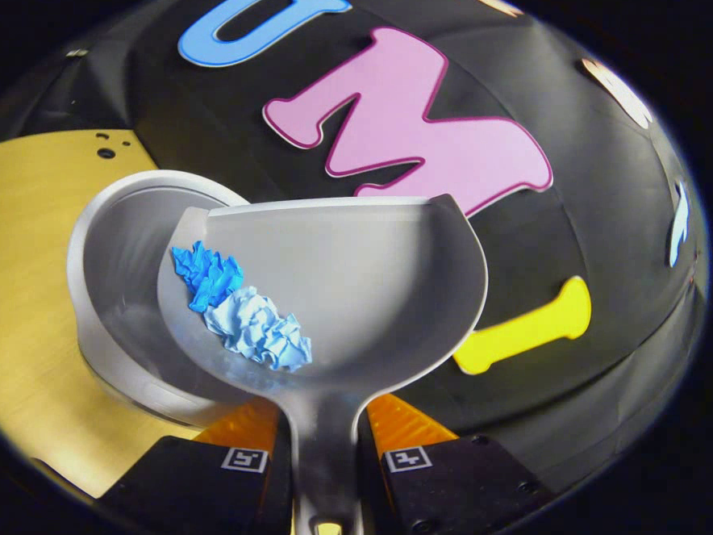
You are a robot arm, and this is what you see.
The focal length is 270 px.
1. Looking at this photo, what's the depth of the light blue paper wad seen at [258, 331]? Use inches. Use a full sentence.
From the lens, the light blue paper wad seen at [258, 331] is about 5.4 in away.
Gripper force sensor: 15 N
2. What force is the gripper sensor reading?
15 N
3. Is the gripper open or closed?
The gripper is closed around the handle of the dustpan.
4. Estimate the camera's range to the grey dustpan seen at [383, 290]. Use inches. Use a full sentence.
The grey dustpan seen at [383, 290] is at a depth of 6.4 in.
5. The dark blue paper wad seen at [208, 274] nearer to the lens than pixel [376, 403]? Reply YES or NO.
NO
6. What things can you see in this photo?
There is a grey dustpan with two crumpled paper wads in it, a grey container, some colourful letter shapes on a black surface, and part of a gripper.
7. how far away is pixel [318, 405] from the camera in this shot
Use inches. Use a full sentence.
The camera's distance to pixel [318, 405] comes out to 4.1 in.
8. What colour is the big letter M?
The letter M is pink with a darker pink edge.
